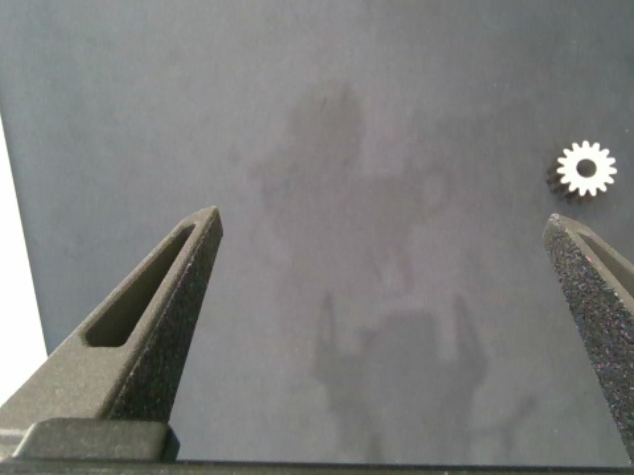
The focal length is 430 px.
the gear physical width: 41 mm
